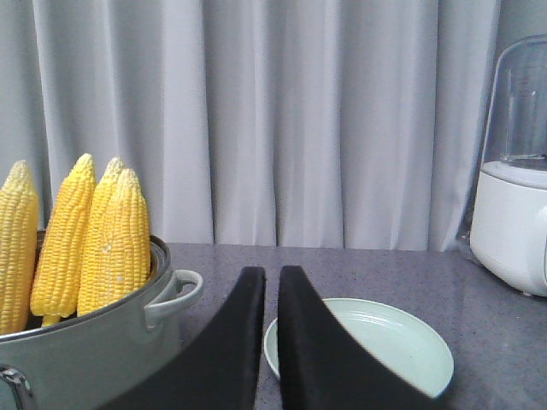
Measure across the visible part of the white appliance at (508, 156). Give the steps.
Actual size ≈ 36.7 cm
Endpoints: (508, 48), (508, 283)
Size in the image = 283 − 48 = 235 px
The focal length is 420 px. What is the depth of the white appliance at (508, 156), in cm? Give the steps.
Depth = focal length × actual size / size in the image = 420 × 36.7 / 235 = 65.6 cm
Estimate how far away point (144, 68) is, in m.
0.771
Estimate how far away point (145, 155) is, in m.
0.809
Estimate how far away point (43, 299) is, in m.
0.433
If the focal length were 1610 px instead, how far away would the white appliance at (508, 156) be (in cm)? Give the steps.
Depth = focal length × actual size / size in the image = 1610 × 36.7 / 235 = 251.4 cm
